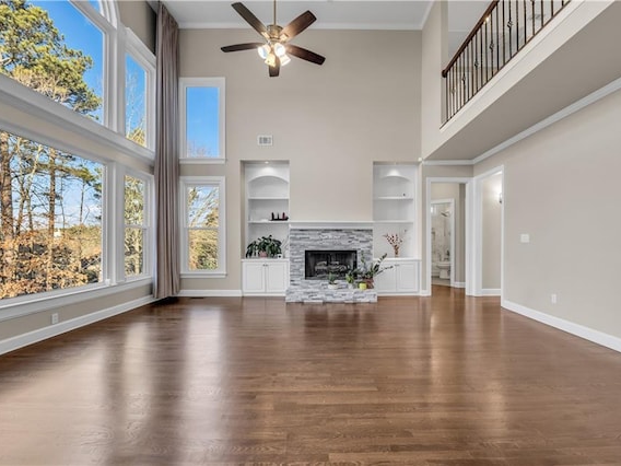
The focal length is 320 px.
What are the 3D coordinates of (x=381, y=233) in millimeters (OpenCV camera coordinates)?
(1615, 11, 7277)

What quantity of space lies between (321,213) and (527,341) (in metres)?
4.27

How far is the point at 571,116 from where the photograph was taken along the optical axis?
13.0 feet

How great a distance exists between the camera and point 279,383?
2.65 metres

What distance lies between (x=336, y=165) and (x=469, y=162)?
2850mm

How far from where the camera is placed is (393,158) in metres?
6.82

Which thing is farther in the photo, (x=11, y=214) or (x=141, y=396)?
(x=11, y=214)

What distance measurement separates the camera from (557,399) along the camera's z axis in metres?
2.28

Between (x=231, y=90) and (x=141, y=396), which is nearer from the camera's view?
(x=141, y=396)

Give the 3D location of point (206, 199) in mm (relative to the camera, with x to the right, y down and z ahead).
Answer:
(-2227, -717, 7043)

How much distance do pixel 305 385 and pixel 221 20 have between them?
7211 millimetres

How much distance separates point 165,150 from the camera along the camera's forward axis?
6382mm

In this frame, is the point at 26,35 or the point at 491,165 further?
the point at 491,165

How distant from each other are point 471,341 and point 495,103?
9.41ft

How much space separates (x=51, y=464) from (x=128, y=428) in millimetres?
376

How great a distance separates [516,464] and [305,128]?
251 inches

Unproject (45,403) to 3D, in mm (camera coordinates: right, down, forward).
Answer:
(-1902, 1223, 2418)

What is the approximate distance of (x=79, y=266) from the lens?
4.67 metres

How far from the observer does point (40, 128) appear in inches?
155

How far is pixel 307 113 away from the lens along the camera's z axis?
6881 mm

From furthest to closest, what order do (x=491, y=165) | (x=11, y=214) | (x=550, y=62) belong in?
(x=491, y=165) > (x=11, y=214) > (x=550, y=62)

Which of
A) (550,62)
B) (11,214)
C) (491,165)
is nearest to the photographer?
(550,62)

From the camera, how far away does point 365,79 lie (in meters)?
6.83
